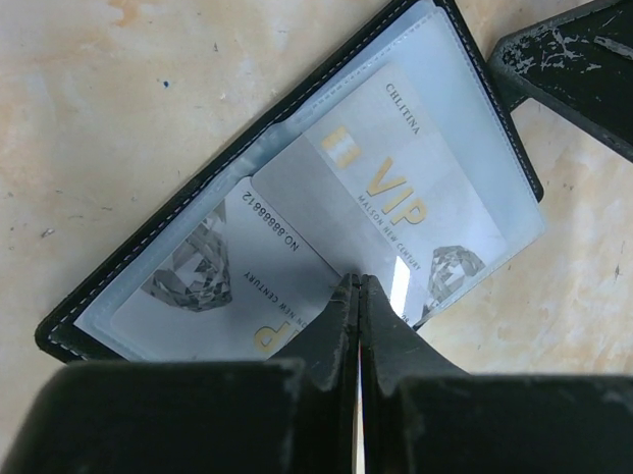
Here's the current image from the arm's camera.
Estimate the distance from the fingertips to the pale silver plastic card at 379,178. Answer: Approximately 37 millimeters.
Before grasping the black bifold card holder at 476,117, does the gripper need to go left? Answer: no
What's the remaining forward stroke to the black bifold card holder at 476,117? Answer: 48 millimeters from the fingertips.
